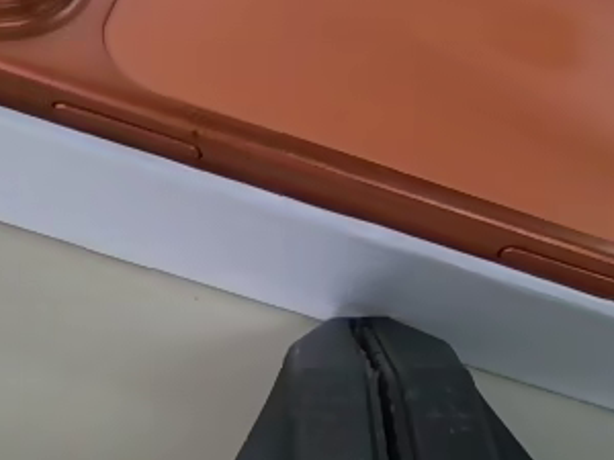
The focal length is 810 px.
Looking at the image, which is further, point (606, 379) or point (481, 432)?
point (606, 379)

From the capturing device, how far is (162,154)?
0.291 ft

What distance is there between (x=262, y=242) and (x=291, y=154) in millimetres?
10

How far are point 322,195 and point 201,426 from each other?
3.0 cm

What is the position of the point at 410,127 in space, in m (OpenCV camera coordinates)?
(0.012, -0.012, 0.093)

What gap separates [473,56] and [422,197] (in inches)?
1.04

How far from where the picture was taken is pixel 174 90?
88 millimetres

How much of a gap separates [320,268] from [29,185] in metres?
0.034

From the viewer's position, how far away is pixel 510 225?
0.089m

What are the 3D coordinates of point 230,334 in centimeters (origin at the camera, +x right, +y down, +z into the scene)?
(-0.9, 1.3, 9.8)

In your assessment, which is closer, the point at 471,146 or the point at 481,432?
the point at 481,432

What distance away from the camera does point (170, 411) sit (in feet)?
0.302

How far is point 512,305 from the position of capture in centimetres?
8.9

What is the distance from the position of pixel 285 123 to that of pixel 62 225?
0.096 ft

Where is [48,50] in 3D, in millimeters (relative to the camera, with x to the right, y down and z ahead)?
(-28, -20, 87)

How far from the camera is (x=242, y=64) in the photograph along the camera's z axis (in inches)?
3.64

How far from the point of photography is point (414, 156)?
90mm

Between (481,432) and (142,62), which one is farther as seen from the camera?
(142,62)

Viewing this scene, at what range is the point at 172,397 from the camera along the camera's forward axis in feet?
0.305

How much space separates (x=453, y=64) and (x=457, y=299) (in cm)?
3.1

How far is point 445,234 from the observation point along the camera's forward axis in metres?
0.090
